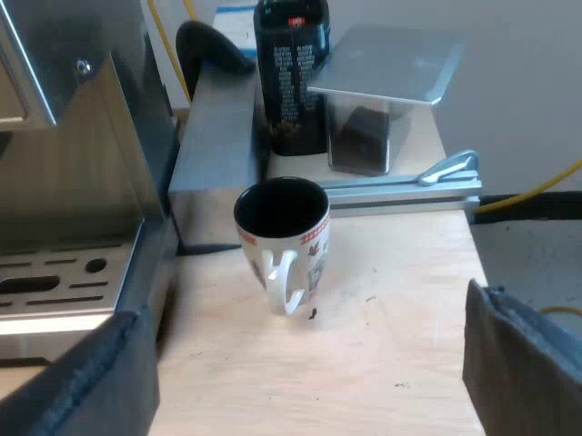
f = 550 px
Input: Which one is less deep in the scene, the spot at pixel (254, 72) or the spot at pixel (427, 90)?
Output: spot at pixel (427, 90)
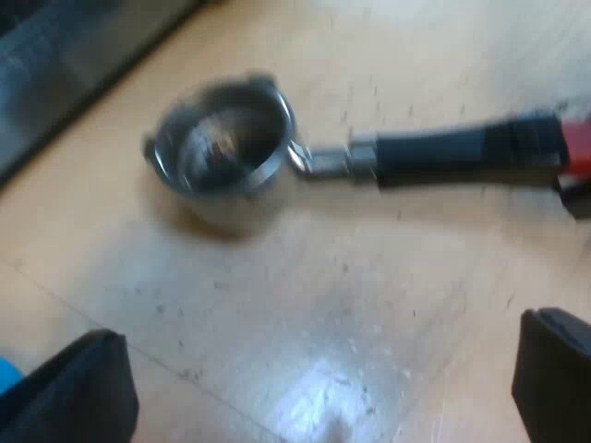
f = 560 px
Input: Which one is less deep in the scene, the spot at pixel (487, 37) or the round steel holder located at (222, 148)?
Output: round steel holder located at (222, 148)
